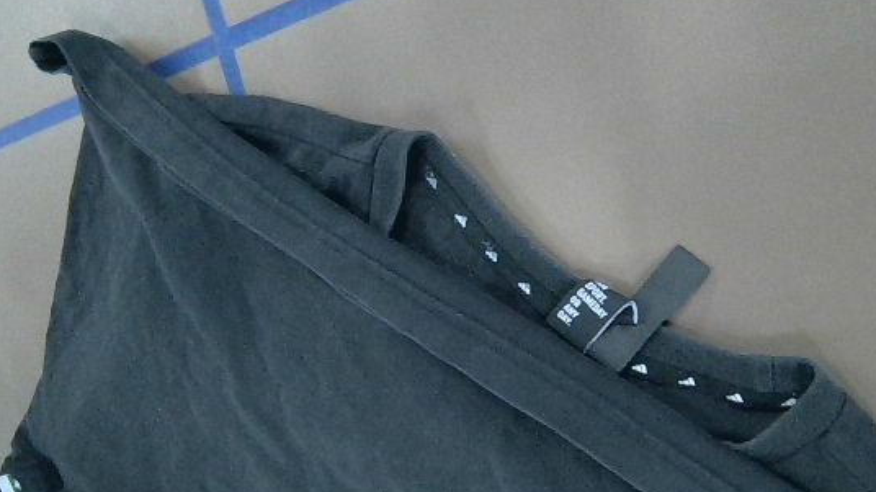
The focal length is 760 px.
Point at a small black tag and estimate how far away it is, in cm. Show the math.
Location: (590, 306)
Endpoints: (569, 341), (617, 292)
Size in pixels = √((617 - 569)² + (341 - 292)²) = 69 px
Physical size ≈ 2.9 cm
Distance = focal length · physical size / size in pixels = 760 · 2.9 / 69 = 31.9 cm
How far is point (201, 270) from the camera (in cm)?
39.4
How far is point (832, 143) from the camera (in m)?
0.261
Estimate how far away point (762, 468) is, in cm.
29.7
